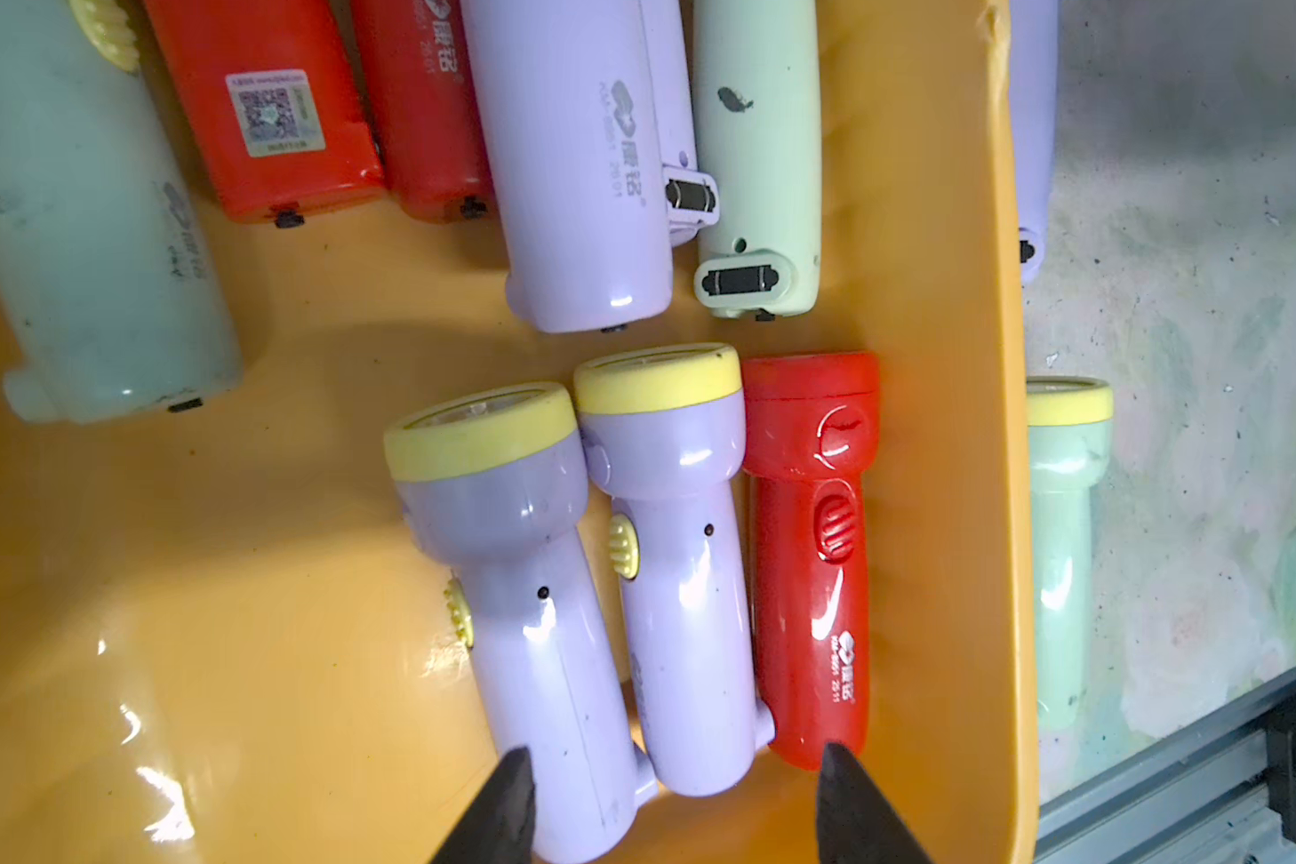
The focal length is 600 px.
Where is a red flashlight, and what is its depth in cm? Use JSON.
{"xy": [810, 397], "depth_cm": 16.3}
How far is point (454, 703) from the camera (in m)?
0.178
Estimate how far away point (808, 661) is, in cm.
17.6
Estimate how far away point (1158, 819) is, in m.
0.293
